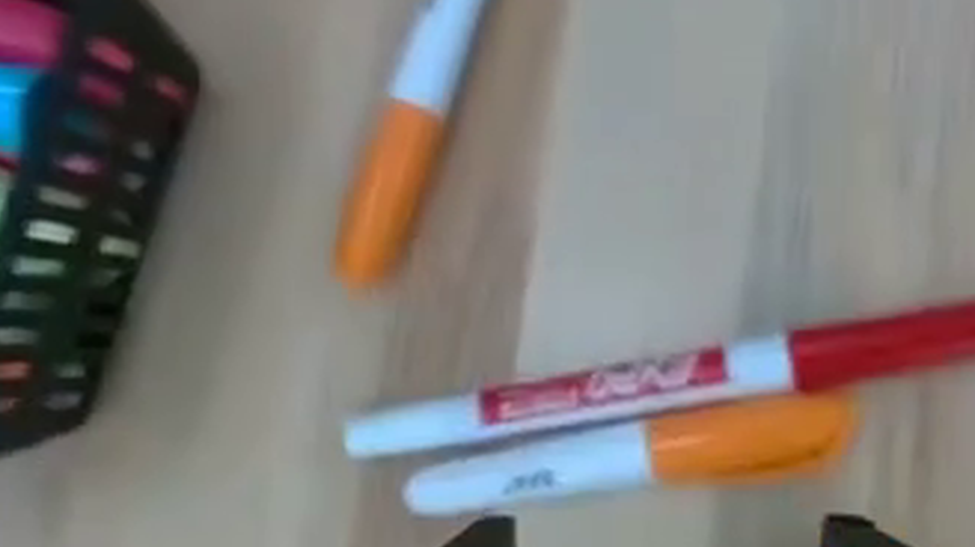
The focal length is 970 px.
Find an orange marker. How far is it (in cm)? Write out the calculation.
Position in the image: (774, 438)
Endpoints: (405, 492), (855, 427)
Size in pixels = √((855 − 405)² + (492 − 427)²) = 455 px
Physical size ≈ 8.7 cm
Distance from the camera = focal length × physical size ÷ size in pixels = 970 × 8.7 ÷ 455 = 18.5 cm
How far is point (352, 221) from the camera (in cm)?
19.5
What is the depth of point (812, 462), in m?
0.18
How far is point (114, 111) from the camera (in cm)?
18.3
